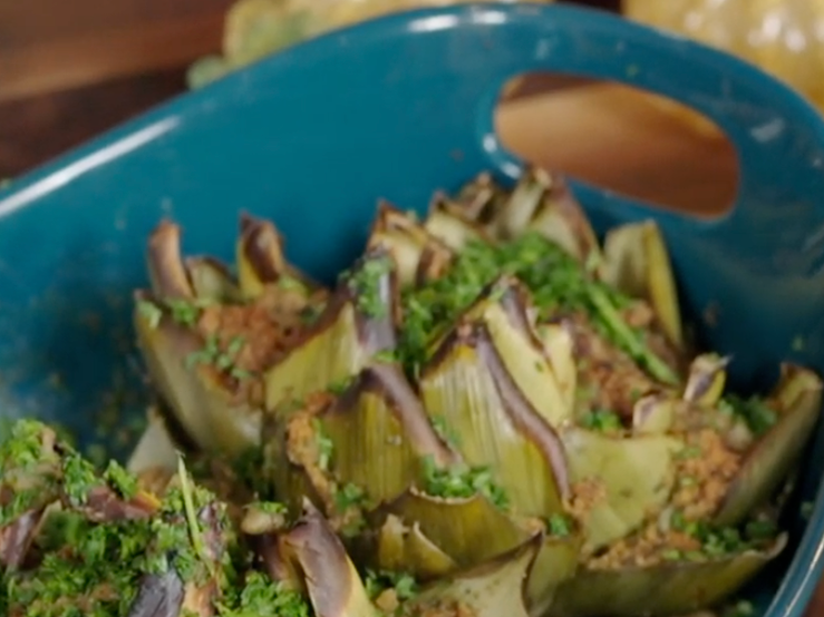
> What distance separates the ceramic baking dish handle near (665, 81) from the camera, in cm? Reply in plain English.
The depth of the ceramic baking dish handle near (665, 81) is 75.1 centimeters.
